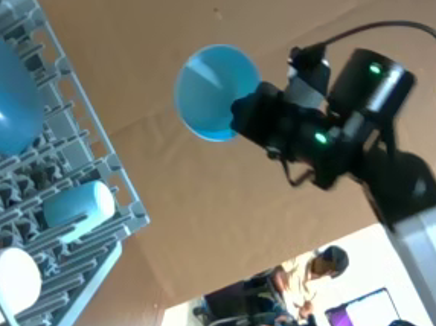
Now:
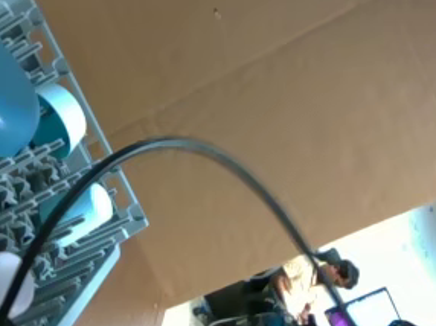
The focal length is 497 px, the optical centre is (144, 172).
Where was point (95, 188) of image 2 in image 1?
[97, 185]
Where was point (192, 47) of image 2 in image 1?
[194, 48]
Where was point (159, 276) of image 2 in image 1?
[159, 275]
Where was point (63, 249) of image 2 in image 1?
[66, 245]
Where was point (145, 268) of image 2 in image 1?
[147, 266]
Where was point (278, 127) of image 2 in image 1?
hidden
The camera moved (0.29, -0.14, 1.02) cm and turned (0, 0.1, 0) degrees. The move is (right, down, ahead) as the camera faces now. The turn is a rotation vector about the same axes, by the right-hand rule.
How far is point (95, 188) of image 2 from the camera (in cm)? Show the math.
Same point in image 1: (97, 185)
Lens distortion: small
Corrected for the turn = (97, 185) rotated by (0, -0.1, 0) degrees = (96, 185)
Parallax in y = 185 - 188 = -3 px, too small to triangulate
Depth by eye: about 69.2 cm
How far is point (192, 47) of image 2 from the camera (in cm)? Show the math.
Same point in image 1: (194, 48)
Lens distortion: small
Corrected for the turn = (194, 48) rotated by (0, -0.1, 0) degrees = (193, 48)
Parallax in x = 193 - 192 = 1 px, too small to triangulate
Depth by eye: about 96.7 cm
